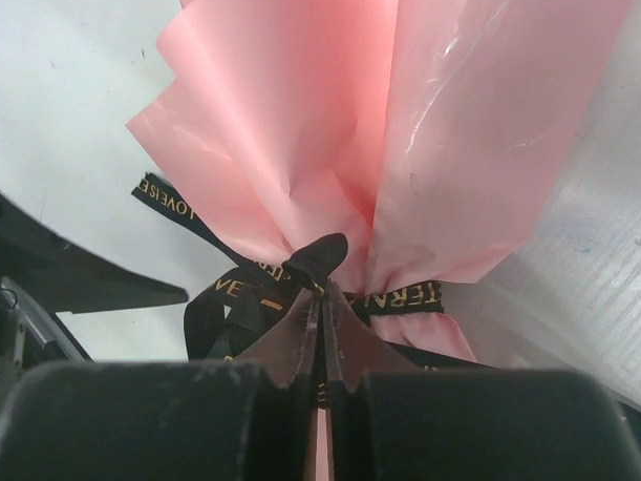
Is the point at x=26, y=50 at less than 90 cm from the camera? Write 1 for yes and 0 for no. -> 1
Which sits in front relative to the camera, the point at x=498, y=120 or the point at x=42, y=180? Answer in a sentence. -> That's the point at x=498, y=120.
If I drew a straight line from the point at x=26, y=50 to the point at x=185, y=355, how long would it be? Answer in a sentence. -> My estimate is 33.9 cm.
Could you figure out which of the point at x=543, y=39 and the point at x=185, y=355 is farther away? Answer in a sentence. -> The farther one is the point at x=185, y=355.
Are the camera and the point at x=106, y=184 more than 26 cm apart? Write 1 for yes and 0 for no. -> 1
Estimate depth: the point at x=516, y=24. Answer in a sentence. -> Its depth is about 11.1 cm.
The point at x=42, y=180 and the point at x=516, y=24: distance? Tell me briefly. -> 44.0 cm
